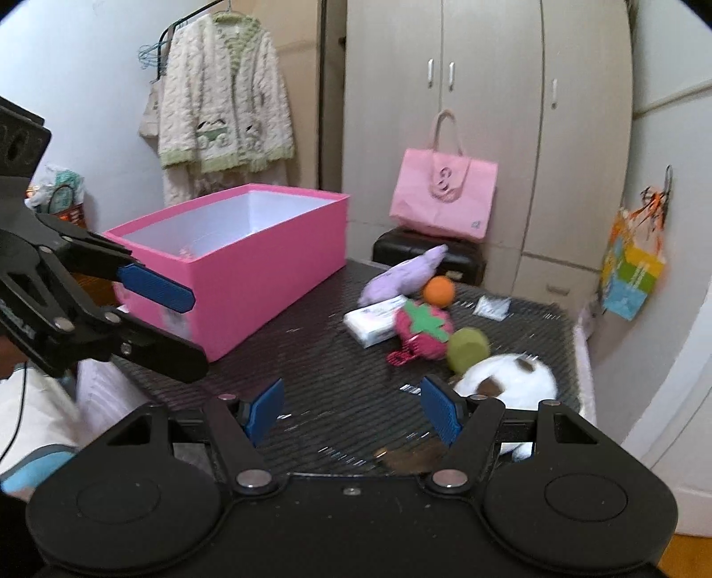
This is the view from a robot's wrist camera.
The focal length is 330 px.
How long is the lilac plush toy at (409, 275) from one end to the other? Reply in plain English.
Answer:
Around 0.108 m, longest side.
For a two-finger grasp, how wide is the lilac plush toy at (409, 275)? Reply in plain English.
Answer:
Just about 0.040 m.
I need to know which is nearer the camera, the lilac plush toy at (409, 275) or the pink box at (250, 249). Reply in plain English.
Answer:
The pink box is the nearer one.
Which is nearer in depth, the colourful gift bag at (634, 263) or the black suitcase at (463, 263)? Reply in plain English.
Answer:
Pretty sure it's the colourful gift bag.
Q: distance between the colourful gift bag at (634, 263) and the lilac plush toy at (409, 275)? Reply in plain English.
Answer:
approx 0.633 m
